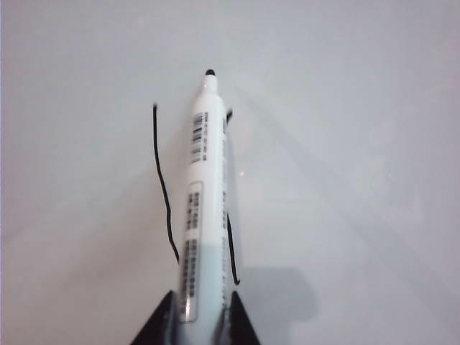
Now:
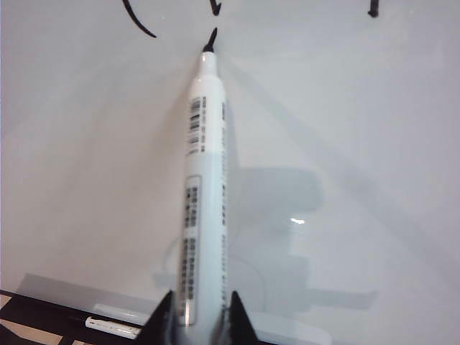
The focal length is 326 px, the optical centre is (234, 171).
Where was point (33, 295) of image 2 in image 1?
out of view
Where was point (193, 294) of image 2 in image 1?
moved
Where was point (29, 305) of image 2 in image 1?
out of view
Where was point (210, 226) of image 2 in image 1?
moved
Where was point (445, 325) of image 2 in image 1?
out of view
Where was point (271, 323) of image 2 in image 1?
out of view
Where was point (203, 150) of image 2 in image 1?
moved
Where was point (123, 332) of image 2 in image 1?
out of view
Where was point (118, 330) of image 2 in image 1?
out of view
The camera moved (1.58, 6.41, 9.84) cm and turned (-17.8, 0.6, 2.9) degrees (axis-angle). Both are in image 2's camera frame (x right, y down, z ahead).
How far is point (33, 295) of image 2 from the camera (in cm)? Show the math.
Same point in image 1: out of view, so can't triangulate
Depth ≈ 49.0 cm
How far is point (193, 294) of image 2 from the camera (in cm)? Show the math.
Same point in image 1: it moved, so can't triangulate
Depth ≈ 8.7 cm
